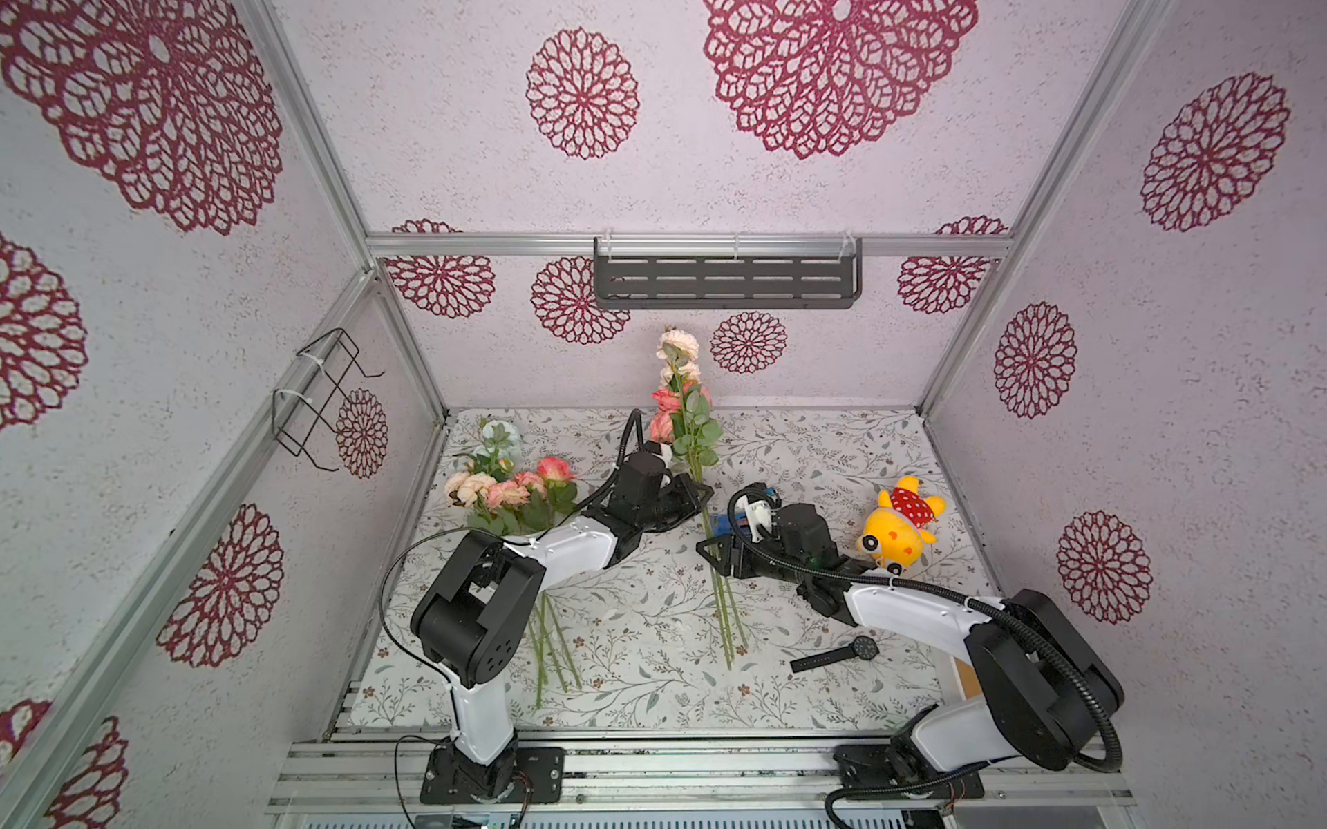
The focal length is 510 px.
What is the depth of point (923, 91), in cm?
78.3
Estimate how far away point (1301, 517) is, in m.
0.547
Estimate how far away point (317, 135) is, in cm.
79.5
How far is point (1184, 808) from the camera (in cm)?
67.3
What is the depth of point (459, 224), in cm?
93.1
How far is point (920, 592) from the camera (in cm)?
56.6
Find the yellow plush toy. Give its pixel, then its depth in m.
(895, 534), 0.933 m
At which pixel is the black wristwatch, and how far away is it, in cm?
(864, 647), 87.3 cm
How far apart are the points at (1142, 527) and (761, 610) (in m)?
0.566
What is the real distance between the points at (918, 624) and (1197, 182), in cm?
66.8
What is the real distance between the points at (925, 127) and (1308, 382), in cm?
58.7
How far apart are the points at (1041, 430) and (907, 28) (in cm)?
67.6
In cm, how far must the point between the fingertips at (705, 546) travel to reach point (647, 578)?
15.7
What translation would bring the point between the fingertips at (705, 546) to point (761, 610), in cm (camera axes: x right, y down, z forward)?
10.5, 12.4, 5.2
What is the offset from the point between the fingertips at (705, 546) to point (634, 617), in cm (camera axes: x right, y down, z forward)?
-12.3, 13.5, 4.8
